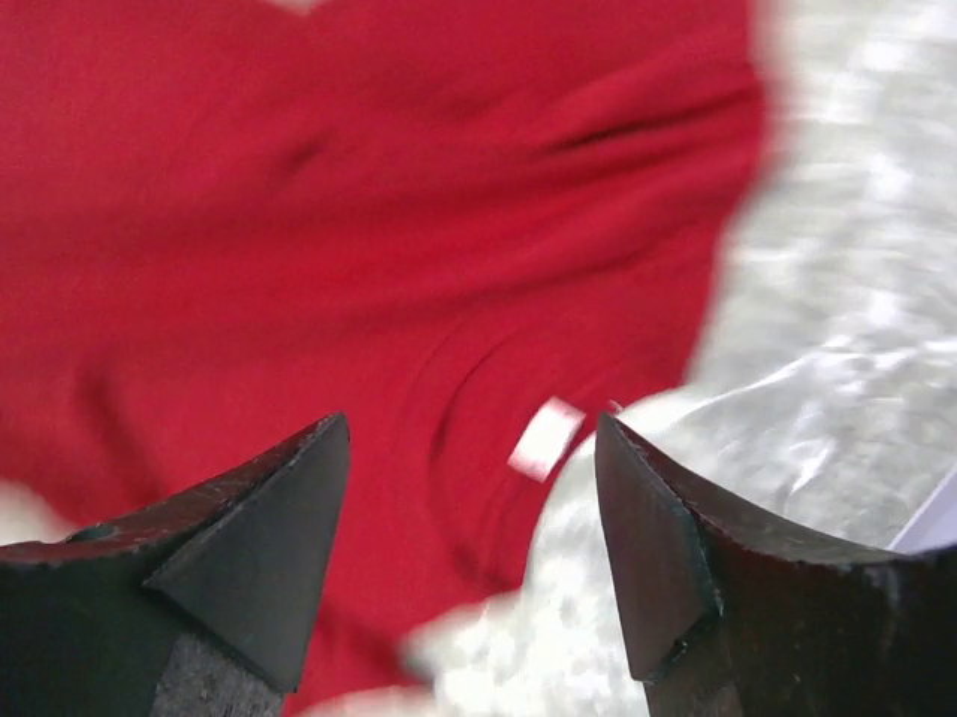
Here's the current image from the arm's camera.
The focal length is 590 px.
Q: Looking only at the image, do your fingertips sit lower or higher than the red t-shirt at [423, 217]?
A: The fingertips are lower in the image.
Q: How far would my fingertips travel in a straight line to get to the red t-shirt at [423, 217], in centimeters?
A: The gap is 15.5 centimeters.
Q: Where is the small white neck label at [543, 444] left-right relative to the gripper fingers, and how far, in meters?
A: 0.032 meters to the right.
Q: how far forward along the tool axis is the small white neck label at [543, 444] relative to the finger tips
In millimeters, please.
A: The small white neck label at [543, 444] is 76 millimeters ahead.
